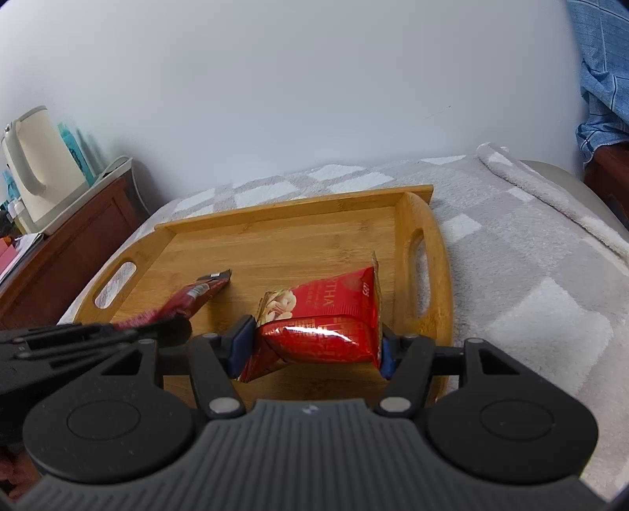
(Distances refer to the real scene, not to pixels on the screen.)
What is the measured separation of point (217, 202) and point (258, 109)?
0.187m

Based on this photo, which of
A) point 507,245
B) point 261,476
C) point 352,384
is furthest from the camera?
point 507,245

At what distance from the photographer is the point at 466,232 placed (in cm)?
24.9

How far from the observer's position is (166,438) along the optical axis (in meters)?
0.042

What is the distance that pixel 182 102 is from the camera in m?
0.504

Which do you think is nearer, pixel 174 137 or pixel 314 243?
pixel 314 243

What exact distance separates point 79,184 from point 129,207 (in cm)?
14.1

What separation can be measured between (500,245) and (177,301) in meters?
0.267

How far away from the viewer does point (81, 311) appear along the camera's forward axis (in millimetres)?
254

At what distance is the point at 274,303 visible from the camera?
13.7cm

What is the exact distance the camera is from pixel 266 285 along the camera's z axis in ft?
0.822

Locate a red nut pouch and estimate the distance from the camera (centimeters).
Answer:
(326, 315), 12.0 centimeters

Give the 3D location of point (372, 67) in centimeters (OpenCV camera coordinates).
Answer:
(9.8, -29.2, 39.5)

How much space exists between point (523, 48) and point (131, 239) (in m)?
0.799

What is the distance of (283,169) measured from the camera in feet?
1.834

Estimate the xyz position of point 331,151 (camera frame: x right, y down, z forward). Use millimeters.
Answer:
(37, -179, 512)

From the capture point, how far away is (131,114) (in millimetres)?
542

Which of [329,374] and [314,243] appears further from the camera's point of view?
[314,243]
